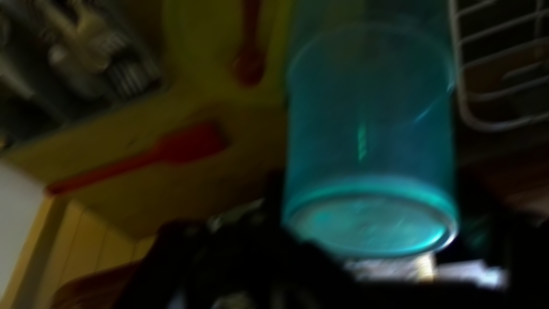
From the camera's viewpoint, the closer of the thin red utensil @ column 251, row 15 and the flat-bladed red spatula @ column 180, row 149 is the thin red utensil.
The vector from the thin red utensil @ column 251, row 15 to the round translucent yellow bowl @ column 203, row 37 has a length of 5.4 centimetres.
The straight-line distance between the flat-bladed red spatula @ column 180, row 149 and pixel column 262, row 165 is 11.0 centimetres.
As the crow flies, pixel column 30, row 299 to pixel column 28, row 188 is 114.3 centimetres.
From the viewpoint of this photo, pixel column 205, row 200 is 60.4 centimetres away.
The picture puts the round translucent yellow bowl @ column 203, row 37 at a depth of 39.1 centimetres.
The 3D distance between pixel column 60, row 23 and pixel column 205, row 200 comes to 32.7 centimetres.
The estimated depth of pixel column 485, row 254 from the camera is 13.3 centimetres.
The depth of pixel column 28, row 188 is 177.0 centimetres.
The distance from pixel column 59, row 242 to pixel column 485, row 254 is 91.6 centimetres.
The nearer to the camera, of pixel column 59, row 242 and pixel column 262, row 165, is pixel column 262, row 165.
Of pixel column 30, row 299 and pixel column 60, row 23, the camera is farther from pixel column 30, row 299.
